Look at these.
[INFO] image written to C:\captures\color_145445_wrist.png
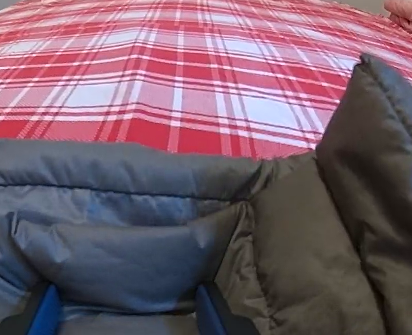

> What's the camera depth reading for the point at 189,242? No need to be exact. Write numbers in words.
Four inches.
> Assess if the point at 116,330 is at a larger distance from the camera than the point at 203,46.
Nope.
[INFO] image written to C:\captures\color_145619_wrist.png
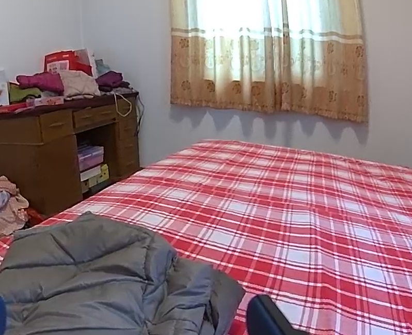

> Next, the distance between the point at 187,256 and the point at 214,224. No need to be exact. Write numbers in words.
Six inches.
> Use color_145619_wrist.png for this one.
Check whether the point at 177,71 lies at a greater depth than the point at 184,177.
Yep.
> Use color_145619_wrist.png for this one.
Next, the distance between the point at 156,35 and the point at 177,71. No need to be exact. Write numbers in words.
Fifteen inches.
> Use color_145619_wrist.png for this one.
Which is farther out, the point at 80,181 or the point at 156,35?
The point at 156,35.
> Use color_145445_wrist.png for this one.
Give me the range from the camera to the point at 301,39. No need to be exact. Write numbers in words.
Nineteen inches.
